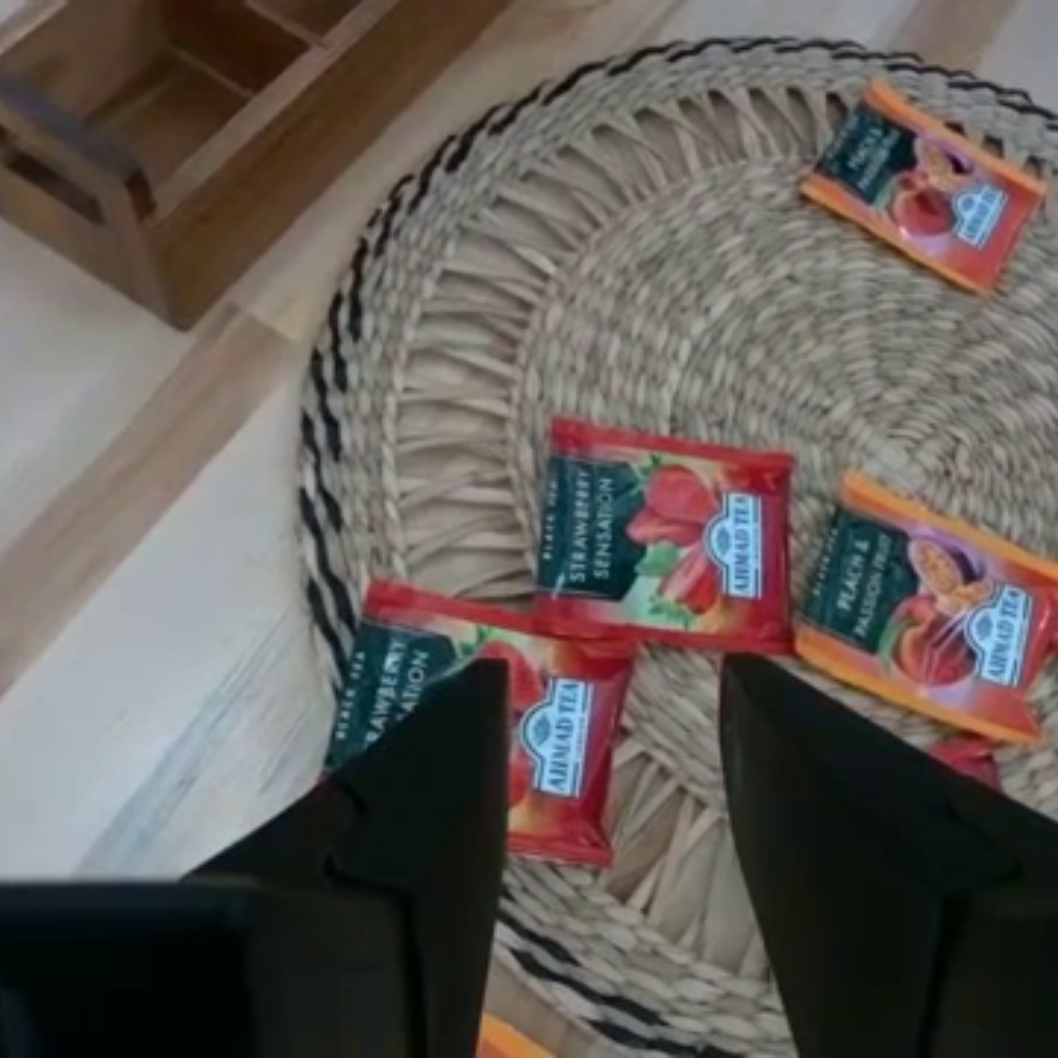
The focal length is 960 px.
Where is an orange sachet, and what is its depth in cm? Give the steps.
Position in the image: (903, 174)
Edge pixels: (839, 135), (1012, 246)
Size in the image = √((1012 − 839)² + (246 − 135)²) = 206 px
Actual size ≈ 7.4 cm
Distance from the camera = focal length × actual size / size in the image = 960 × 7.4 / 206 = 34.5 cm
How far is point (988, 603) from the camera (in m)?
0.283
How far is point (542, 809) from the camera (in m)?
0.239
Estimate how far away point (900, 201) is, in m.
0.340
